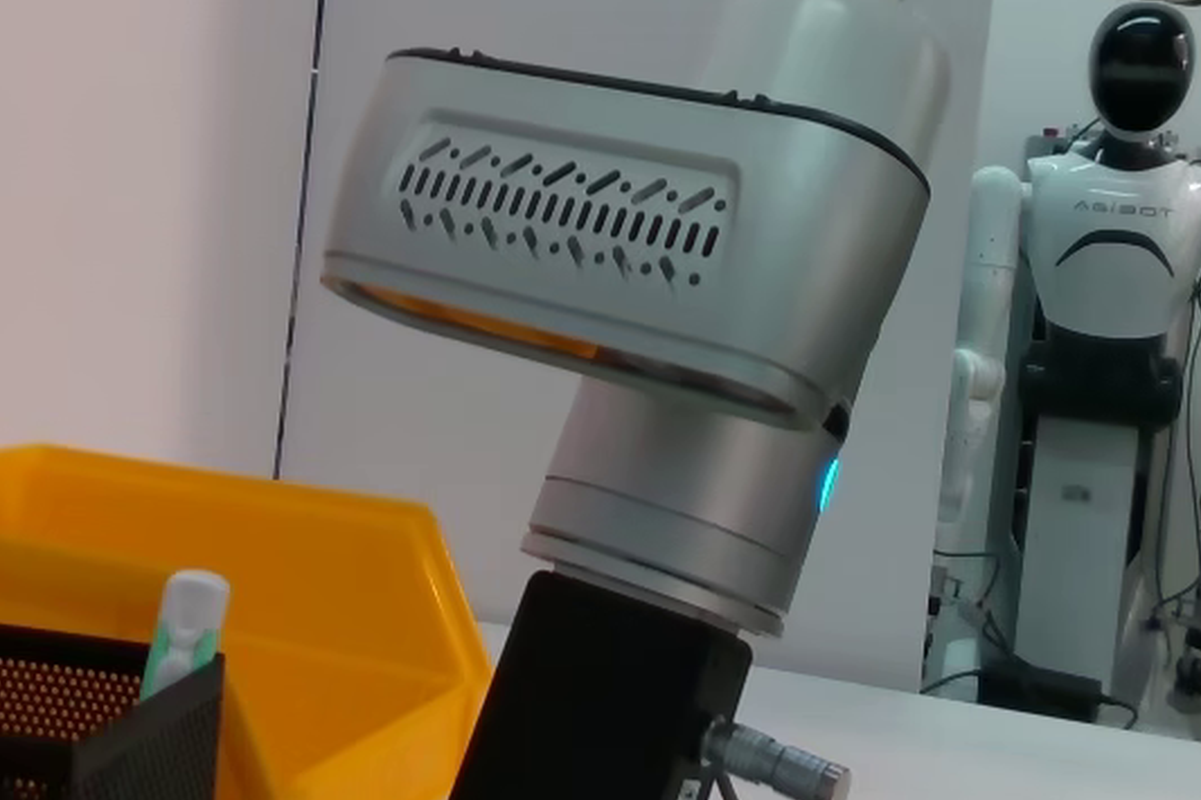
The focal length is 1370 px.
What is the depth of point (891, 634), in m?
0.772
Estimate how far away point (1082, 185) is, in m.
2.213
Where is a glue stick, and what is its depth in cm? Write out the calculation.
Pixel: (185, 632)
Opposite edges: (175, 682), (202, 570)
Apparent span = √((202 - 175)² + (682 - 570)²) = 115 px
Real span ≈ 2.7 cm
Depth = focal length × real span / apparent span = 1370 × 2.7 / 115 = 32.2 cm
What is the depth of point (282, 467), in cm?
83.1
